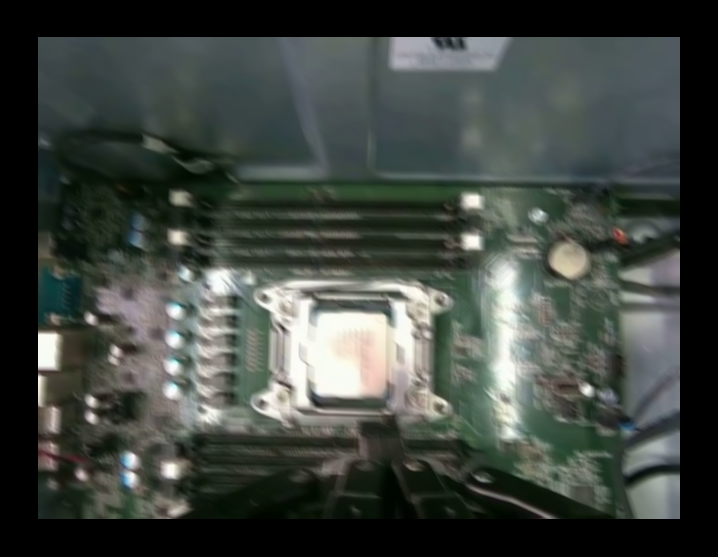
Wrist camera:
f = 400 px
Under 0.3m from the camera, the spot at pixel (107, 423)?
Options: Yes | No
Yes
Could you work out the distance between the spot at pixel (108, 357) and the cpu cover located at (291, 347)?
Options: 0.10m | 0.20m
0.10m
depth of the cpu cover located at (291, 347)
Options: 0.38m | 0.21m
0.21m
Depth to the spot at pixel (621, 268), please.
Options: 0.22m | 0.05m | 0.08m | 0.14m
0.22m
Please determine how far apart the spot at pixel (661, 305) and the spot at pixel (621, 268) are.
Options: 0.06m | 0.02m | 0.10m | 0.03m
0.03m
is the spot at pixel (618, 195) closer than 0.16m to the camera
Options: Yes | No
No
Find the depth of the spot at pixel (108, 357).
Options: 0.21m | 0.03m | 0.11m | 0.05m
0.21m
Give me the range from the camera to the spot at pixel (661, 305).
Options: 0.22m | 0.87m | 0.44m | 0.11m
0.22m
